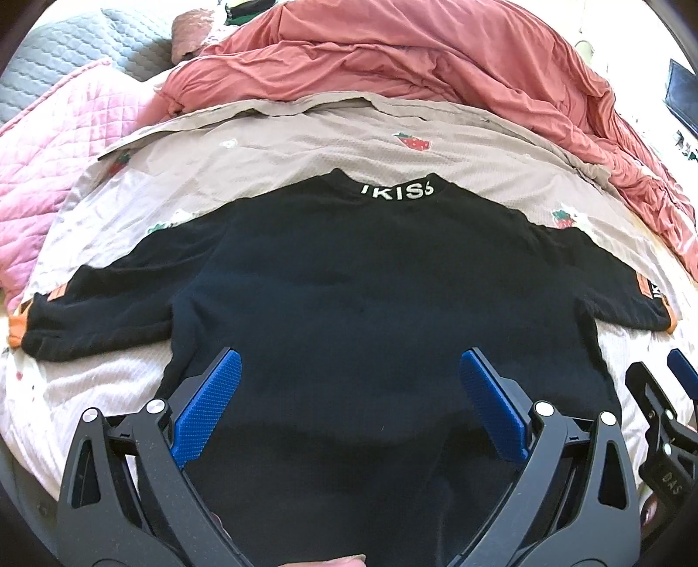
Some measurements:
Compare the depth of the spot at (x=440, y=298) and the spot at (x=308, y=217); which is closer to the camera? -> the spot at (x=440, y=298)
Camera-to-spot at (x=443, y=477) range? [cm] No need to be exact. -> approximately 13 centimeters
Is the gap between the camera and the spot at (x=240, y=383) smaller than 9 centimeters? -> no
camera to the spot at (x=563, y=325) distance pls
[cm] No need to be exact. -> approximately 20 centimeters
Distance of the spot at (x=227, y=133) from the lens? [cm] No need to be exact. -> approximately 41 centimeters
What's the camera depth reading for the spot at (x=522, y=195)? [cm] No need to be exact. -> approximately 34 centimeters
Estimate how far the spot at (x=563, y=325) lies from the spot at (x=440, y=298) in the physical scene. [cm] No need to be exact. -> approximately 14 centimeters
